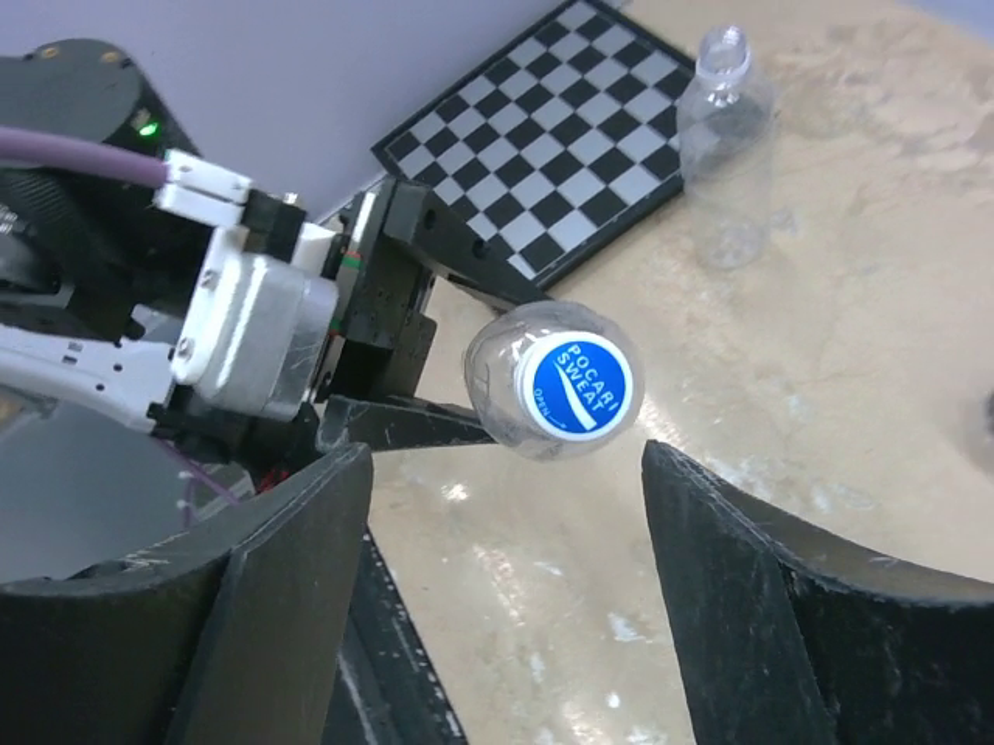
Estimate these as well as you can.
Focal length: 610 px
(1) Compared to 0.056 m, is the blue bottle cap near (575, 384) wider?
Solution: no
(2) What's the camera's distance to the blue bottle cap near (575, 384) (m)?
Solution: 0.155
